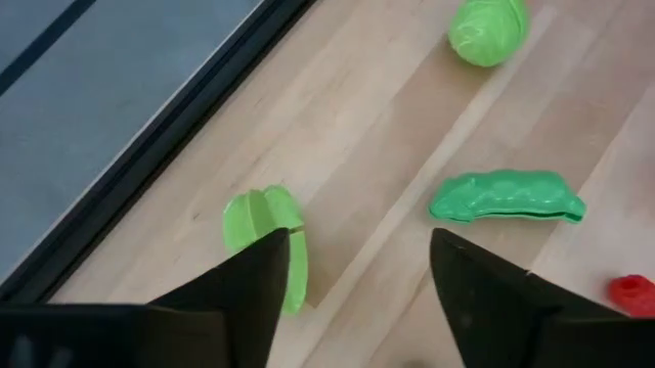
Moving the green pea pod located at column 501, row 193 away from the photo's centre by pulling: which side is the puller on, right or left? right
In a NumPy image array indexed as img[row, col] with row 0 at the top, is the row index of the green fruit located at column 489, row 25 larger than that of the green pea pod? no
In a top-bottom mirrored copy of this photo, which side shows the green pea pod, left or right? right
Sweeping right in the camera image, does the gripper travel toward or away from the green fruit located at column 489, row 25? toward
Printing this photo line by line beginning at the top, would the green pea pod start printing earlier than the green fruit located at column 489, row 25? no
Which side edge, right or left, could the green fruit located at column 489, row 25 reach with the shorter sideways trip? right
